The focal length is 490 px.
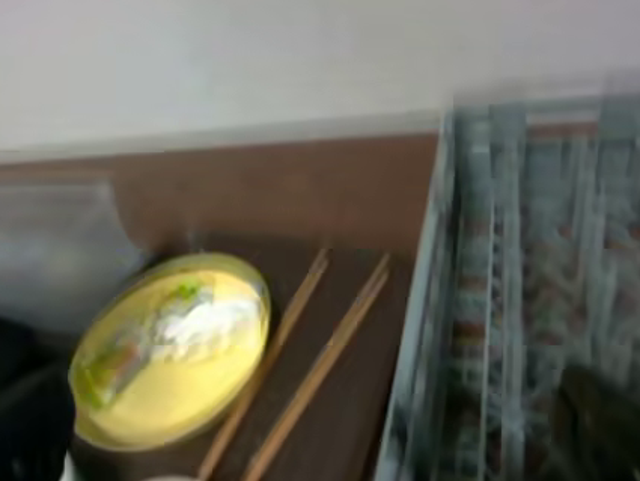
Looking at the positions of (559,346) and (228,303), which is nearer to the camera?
(559,346)

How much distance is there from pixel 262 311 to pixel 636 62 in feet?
1.528

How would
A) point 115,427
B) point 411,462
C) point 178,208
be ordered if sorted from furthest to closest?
point 178,208 > point 115,427 > point 411,462

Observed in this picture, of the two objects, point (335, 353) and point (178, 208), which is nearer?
point (335, 353)

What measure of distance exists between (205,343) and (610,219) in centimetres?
36.5

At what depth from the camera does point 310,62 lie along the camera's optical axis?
2.004 ft

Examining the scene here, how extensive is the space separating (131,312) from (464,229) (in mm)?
327

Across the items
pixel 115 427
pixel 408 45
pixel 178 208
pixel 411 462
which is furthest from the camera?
pixel 178 208

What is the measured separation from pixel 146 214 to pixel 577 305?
50.7 centimetres

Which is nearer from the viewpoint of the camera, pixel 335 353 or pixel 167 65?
pixel 335 353

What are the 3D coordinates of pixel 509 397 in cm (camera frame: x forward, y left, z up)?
(32.8, -12.5, -10.3)

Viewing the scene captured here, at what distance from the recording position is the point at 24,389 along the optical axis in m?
0.085

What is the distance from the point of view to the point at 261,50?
616 millimetres

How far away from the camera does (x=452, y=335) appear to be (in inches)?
14.85

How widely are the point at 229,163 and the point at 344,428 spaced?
1.464 ft

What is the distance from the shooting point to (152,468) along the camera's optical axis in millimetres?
358

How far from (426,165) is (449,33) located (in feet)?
0.484

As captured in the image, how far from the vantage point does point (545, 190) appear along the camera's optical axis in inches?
18.52

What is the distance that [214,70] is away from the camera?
653 millimetres

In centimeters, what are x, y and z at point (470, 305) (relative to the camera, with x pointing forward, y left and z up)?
(39.5, -12.0, -5.1)

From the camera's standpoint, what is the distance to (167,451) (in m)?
0.364

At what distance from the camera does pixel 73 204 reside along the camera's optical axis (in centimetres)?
53.2

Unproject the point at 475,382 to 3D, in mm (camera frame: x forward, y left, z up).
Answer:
(344, -107, -98)
